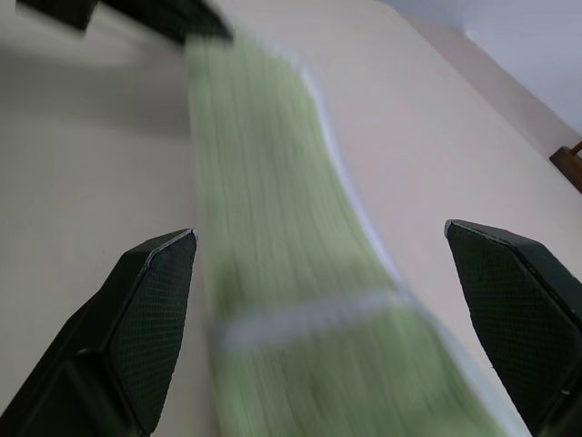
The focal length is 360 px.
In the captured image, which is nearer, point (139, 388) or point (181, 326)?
point (139, 388)

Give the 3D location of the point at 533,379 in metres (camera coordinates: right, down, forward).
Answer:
(0.047, 0.030, 0.067)

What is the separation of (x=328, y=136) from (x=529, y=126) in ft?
1.209

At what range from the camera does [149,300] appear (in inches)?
2.77

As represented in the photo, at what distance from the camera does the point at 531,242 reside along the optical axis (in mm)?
75

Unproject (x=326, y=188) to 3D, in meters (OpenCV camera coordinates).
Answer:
(0.024, -0.018, 0.219)

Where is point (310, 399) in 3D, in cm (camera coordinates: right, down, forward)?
(0.7, 5.6, 11.1)

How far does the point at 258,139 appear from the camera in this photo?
0.739ft

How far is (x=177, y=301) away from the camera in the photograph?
0.087 metres

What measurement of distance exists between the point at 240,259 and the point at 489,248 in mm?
103

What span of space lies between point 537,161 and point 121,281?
47.2cm

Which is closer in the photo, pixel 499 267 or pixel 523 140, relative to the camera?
pixel 499 267

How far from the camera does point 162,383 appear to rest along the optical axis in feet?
0.246

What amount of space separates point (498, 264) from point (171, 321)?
2.91 inches

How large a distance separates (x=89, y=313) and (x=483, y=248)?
85mm

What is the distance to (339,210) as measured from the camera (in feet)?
0.679

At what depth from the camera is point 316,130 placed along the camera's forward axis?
26.5cm

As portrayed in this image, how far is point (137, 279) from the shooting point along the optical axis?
0.068 meters

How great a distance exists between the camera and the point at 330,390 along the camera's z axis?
11.3cm

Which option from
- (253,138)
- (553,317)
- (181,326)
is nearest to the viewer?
(553,317)

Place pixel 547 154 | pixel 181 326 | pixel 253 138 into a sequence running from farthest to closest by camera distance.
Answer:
pixel 547 154 → pixel 253 138 → pixel 181 326

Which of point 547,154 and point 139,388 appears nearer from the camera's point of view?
point 139,388
